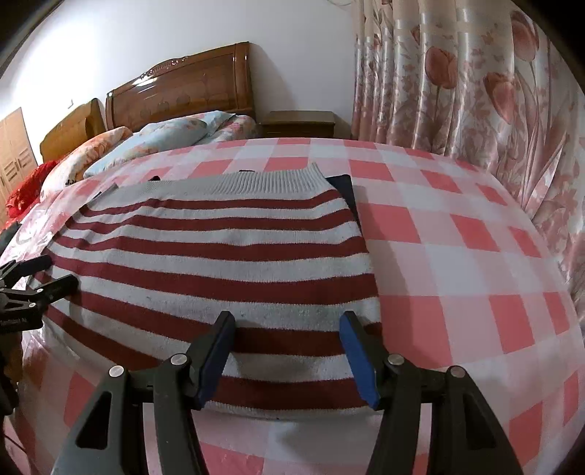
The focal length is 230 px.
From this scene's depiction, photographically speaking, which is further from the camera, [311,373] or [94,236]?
[94,236]

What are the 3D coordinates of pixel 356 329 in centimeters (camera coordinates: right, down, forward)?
(3.1, 3.4, 9.7)

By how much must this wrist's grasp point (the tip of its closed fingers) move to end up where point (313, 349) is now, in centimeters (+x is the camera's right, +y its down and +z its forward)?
(1.2, 1.4, -1.6)

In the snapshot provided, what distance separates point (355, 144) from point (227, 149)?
220 millimetres

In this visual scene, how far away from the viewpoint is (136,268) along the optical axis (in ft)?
0.49

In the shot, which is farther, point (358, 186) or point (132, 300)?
point (358, 186)

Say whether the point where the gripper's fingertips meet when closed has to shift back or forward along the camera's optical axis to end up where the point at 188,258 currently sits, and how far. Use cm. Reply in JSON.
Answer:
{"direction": "forward", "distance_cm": 2.5}

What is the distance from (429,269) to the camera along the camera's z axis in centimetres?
15.9

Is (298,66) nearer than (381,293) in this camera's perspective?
No

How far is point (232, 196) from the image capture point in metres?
0.21

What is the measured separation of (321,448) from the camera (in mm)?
85

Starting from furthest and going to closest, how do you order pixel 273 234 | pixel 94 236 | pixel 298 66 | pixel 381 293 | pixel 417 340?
1. pixel 298 66
2. pixel 94 236
3. pixel 273 234
4. pixel 381 293
5. pixel 417 340

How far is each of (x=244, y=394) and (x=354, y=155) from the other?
0.33 metres

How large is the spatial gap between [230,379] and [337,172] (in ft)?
0.83

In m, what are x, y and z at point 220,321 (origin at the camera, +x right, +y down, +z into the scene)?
(-0.033, 0.032, 0.103)

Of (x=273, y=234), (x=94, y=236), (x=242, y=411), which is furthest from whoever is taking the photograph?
(x=94, y=236)

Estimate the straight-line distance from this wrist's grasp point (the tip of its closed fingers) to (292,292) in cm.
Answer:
1.5

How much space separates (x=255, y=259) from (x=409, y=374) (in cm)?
11.7

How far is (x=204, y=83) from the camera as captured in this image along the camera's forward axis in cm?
121.1

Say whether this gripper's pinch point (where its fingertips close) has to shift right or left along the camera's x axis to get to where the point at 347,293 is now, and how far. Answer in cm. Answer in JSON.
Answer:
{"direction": "right", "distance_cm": 3.4}

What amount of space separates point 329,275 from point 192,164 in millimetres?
302

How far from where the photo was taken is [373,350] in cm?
8.0

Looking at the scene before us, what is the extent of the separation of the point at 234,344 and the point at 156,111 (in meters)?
2.03

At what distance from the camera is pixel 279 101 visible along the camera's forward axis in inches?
54.41

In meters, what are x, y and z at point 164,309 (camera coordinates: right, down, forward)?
(-0.080, 0.035, 0.128)

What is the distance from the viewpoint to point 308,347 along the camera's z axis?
11.4 centimetres

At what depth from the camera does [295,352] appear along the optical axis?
0.11 m
